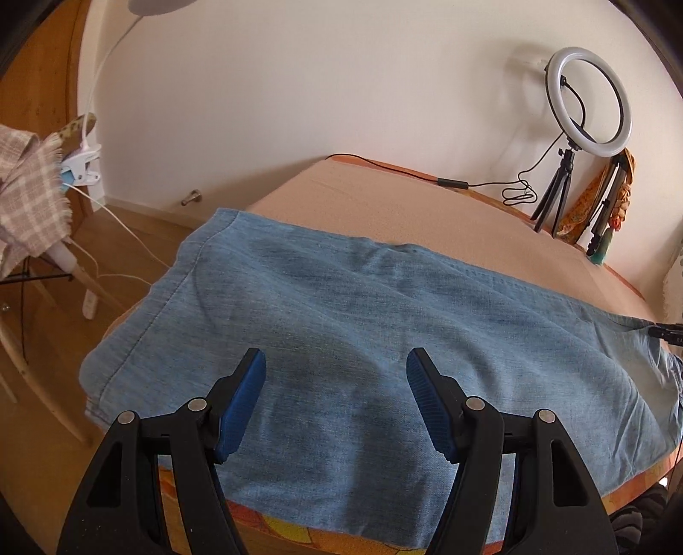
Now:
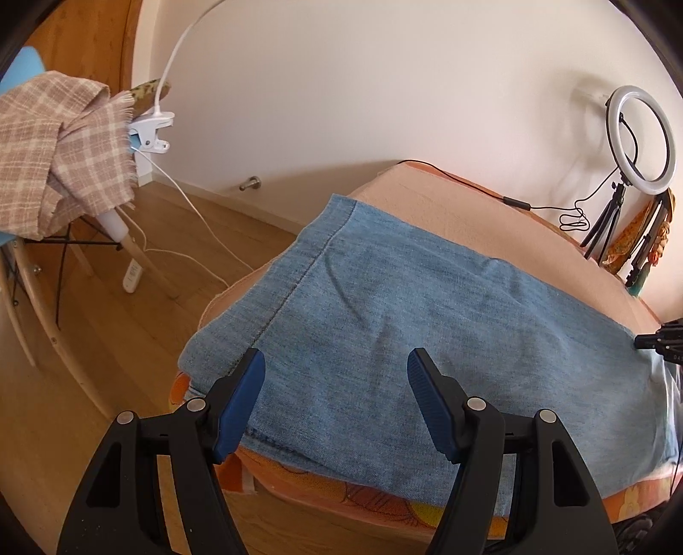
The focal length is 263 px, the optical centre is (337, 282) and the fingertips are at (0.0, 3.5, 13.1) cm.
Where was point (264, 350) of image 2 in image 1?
[133, 363]
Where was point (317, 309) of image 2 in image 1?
[179, 321]
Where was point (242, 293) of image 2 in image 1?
[128, 315]
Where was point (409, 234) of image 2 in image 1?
[288, 234]
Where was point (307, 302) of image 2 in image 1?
[172, 316]
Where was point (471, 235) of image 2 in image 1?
[381, 224]
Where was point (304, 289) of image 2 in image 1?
[171, 305]
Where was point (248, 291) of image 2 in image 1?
[131, 314]
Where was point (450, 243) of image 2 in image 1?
[335, 238]
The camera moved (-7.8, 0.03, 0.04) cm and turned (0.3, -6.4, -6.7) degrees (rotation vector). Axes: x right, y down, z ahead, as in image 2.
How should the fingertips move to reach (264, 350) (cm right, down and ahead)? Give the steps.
In image 1: (133, 363)
Lens distortion: too large to triangulate
Depth by eye ≈ 13.3 cm
Right of the camera ≈ -3.9 cm
Down from the camera ≈ 3.6 cm
Offset = (right, down, depth) - fingertips = (-3.9, 3.6, 13.3) - (0.0, 3.5, 13.1) = (-3.9, 0.1, 0.2) cm
Would closing now pinch that exact spot? maybe
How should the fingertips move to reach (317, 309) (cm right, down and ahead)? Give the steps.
In image 1: (179, 321)
Lens distortion: too large to triangulate
Depth by eye ≈ 16.1 cm
Right of the camera = (x - centre x) * depth / focal length = (317 - 337) * 16.1 / 263 = -1.2 cm
Down from the camera = (y - centre y) * depth / focal length = (309 - 282) * 16.1 / 263 = 1.7 cm
Offset = (right, down, depth) - fingertips = (-1.2, 1.7, 16.1) - (0.0, 3.5, 13.1) = (-1.2, -1.8, 3.0) cm
Would closing now pinch that exact spot? no
